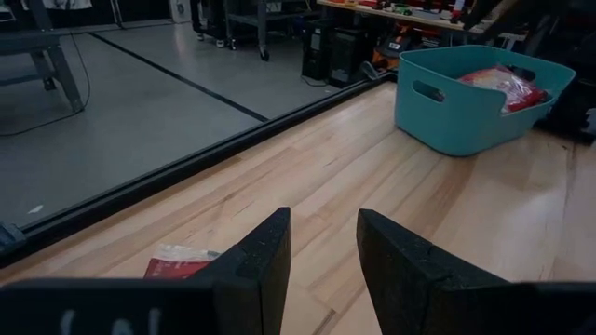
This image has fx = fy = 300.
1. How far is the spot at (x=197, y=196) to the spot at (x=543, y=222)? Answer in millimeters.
417 millimeters.
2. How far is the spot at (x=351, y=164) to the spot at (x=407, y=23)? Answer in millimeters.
2600 millimeters.
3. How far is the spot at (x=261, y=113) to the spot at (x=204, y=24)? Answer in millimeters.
2711 millimeters.
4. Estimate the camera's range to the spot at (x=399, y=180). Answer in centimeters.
41.2 centimeters.
